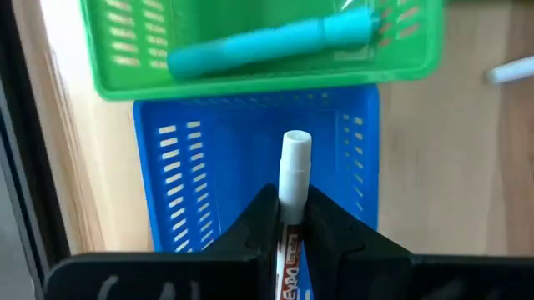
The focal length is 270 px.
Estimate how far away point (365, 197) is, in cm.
11.9
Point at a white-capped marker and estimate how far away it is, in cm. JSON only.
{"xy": [295, 162], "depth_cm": 8.2}
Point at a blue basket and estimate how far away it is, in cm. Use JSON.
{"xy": [251, 167], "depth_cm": 18.4}
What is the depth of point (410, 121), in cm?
15.9
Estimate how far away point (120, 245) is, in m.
0.222
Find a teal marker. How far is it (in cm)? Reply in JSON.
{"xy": [267, 46], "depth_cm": 14.8}
